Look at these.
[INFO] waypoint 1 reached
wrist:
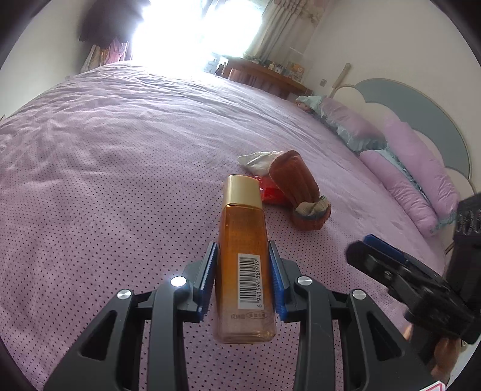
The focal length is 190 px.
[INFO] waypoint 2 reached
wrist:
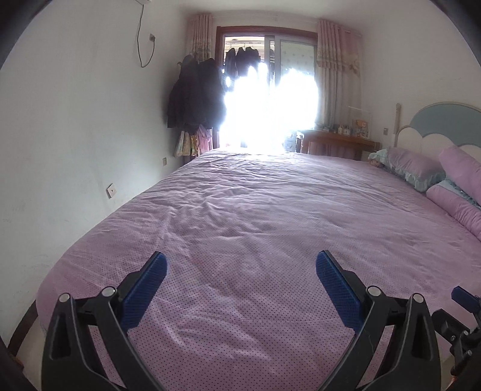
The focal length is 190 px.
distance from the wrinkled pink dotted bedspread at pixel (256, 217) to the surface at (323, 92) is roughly 2.46m
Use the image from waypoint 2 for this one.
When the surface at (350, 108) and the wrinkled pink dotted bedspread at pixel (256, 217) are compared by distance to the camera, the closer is the wrinkled pink dotted bedspread at pixel (256, 217).
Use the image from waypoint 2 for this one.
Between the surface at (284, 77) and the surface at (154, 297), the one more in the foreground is the surface at (154, 297).
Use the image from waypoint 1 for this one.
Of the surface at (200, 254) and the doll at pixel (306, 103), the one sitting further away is the doll at pixel (306, 103).
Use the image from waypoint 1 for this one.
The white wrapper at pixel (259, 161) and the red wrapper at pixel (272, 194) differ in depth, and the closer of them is the red wrapper.
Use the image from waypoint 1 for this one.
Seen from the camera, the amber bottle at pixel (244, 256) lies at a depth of 0.10m.
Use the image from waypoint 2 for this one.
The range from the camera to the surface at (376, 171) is 1.16m.
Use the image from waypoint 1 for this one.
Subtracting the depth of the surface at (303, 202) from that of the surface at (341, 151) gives 0.59m.
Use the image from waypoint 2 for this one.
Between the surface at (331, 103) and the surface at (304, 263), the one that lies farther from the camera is the surface at (331, 103).
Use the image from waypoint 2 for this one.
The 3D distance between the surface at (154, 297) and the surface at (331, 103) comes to 2.78m.
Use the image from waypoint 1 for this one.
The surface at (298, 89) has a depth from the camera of 1.87m.
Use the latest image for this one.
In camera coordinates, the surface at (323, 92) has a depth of 2.05m.
